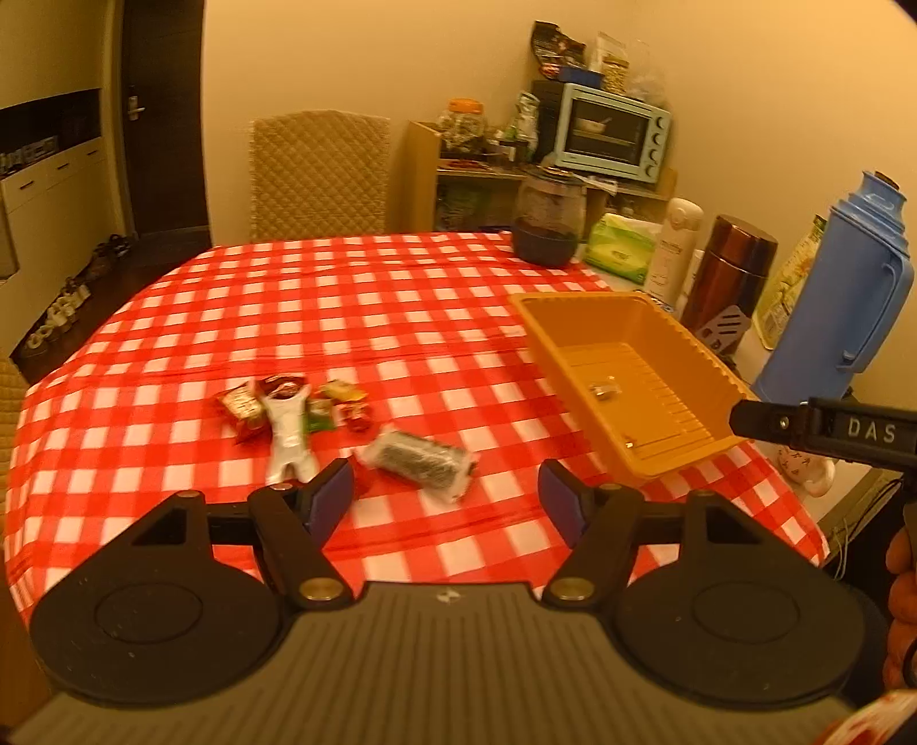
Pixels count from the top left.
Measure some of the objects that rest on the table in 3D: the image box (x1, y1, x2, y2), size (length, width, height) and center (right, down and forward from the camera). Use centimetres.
1. white plastic wrapper: [361, 425, 477, 503]; [8.7, 3.9, 2.1]; [-3.3, 7.7, 34.6] cm
2. red candy: [341, 402, 374, 432]; [3.1, 2.7, 1.5]; [-9.3, 4.1, 38.4] cm

